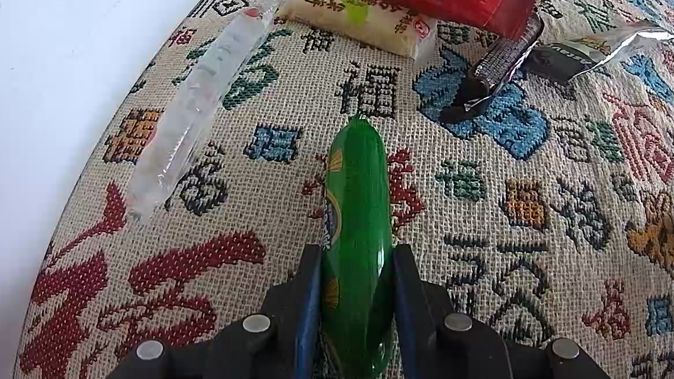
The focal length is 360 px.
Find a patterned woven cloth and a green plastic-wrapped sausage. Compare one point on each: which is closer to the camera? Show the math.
Patterned woven cloth: pixel (541, 207), depth ≈ 14.2 cm
Green plastic-wrapped sausage: pixel (358, 235), depth ≈ 10.8 cm
Depths: 10.8 < 14.2
Closer: green plastic-wrapped sausage
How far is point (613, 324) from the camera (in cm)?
11.2
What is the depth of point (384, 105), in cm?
17.0
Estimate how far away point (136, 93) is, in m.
0.171
